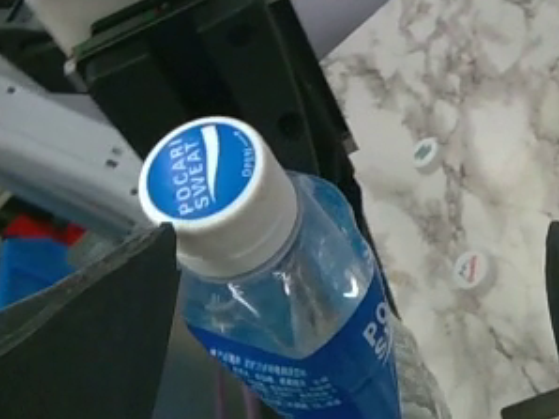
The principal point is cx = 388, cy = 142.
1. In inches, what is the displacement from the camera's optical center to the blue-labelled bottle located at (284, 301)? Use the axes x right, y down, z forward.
(-1.0, 1.5, 6.9)
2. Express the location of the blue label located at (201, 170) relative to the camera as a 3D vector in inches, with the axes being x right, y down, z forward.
(-1.6, 0.2, 6.2)
